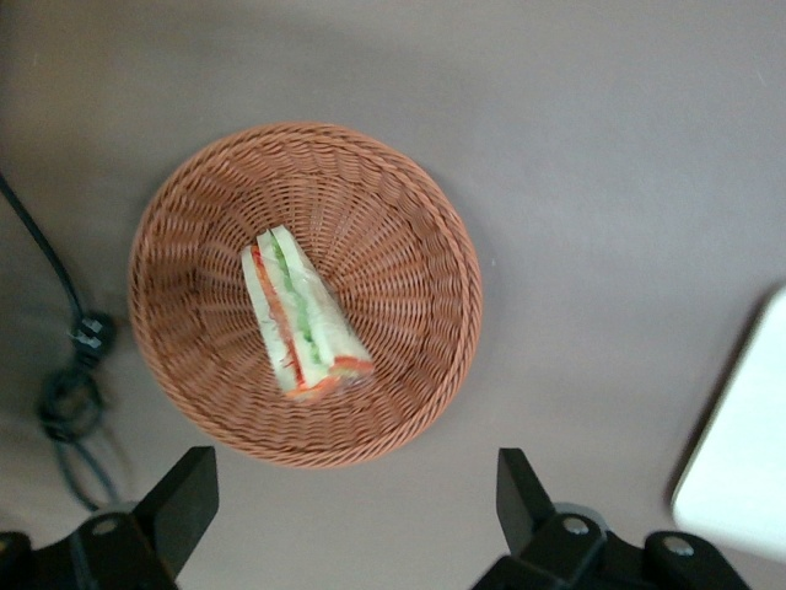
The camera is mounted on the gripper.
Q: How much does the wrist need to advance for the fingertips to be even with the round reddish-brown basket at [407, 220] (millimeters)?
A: ~266 mm.
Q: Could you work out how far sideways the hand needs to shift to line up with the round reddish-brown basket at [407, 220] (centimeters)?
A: 2.3 cm right.
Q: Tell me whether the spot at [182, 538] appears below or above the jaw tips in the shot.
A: Below.
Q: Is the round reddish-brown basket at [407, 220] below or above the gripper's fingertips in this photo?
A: Above.
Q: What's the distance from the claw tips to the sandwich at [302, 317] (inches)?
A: ~7.8 in.
